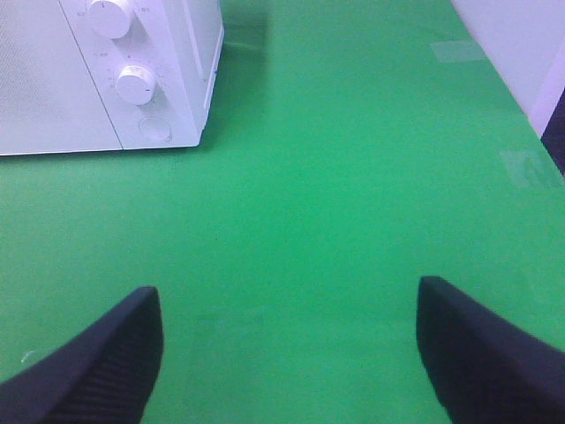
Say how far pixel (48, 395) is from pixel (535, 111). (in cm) 58.3 centimetres
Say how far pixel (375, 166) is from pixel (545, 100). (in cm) 20.8 centimetres
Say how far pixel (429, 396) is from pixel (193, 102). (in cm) 43.9 centimetres
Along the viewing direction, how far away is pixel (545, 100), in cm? 51.4 centimetres
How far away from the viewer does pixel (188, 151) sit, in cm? 53.3 centimetres
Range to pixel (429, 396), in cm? 10.7 centimetres
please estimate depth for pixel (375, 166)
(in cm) 51.4 centimetres
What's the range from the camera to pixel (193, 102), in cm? 49.6 centimetres
